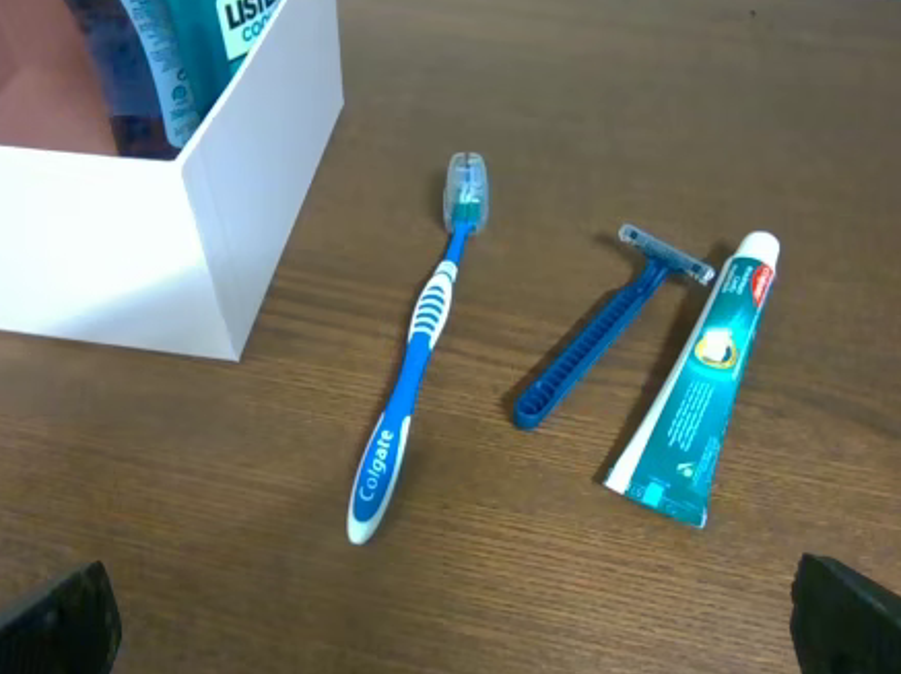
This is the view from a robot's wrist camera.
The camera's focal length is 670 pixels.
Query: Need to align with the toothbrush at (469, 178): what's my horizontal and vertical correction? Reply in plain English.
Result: Jog 13 millimetres to the right and 17 millimetres up.
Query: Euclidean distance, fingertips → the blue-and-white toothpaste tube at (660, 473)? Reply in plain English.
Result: Approximately 157 millimetres.
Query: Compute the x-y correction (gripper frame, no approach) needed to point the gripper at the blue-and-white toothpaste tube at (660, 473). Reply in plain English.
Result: In the end effector's frame, pointing the fingers straight at the blue-and-white toothpaste tube at (660, 473) calls for a shift of 77 millimetres to the right and 63 millimetres down.
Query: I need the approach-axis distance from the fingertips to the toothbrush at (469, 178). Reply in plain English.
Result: Approx. 241 millimetres.
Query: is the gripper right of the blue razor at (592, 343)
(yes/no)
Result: No
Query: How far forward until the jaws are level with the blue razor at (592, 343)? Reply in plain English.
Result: That'd be 176 millimetres.
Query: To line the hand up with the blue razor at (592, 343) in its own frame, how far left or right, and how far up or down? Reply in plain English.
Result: The in-plane displacement from the gripper axis to the blue razor at (592, 343) amounts to 61 millimetres to the right and 37 millimetres down.
